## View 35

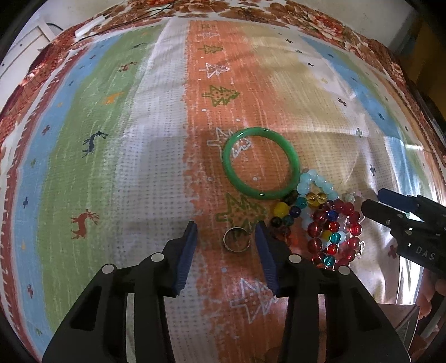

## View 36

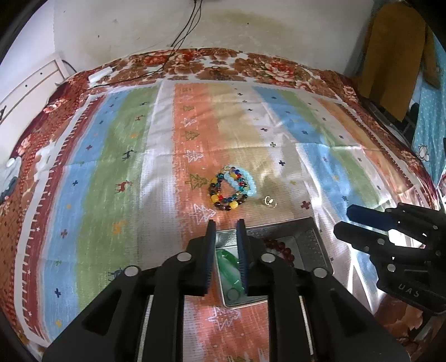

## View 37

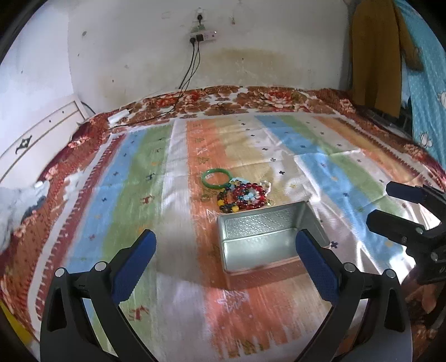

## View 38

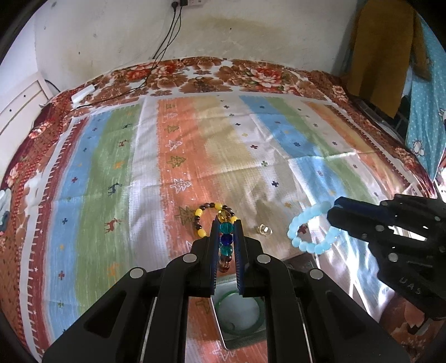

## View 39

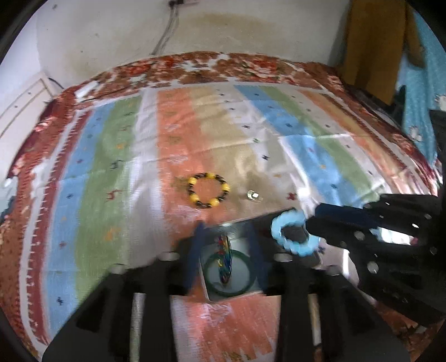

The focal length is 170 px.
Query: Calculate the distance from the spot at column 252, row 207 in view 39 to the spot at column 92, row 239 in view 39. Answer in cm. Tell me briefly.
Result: Just about 29.5 cm.
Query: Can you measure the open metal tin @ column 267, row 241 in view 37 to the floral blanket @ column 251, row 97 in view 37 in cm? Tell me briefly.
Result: Around 90.0 cm, point to point.
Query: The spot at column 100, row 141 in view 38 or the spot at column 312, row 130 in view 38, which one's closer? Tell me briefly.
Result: The spot at column 100, row 141 in view 38 sits closer.
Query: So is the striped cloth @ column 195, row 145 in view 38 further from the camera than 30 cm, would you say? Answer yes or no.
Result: yes
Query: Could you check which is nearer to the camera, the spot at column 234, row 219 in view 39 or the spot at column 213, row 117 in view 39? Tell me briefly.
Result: Going with the spot at column 234, row 219 in view 39.
